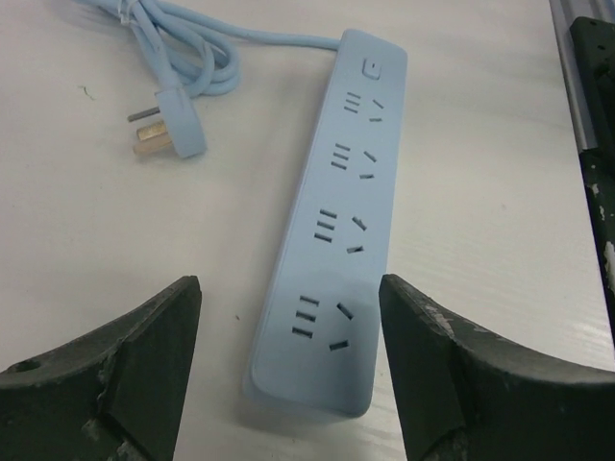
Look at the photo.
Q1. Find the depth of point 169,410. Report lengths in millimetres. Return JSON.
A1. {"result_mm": 108}

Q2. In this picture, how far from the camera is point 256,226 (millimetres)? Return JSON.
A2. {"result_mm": 209}

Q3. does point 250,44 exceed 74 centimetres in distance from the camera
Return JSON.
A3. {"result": false}

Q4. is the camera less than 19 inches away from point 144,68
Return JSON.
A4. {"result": true}

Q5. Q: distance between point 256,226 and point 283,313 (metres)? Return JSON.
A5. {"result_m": 0.068}

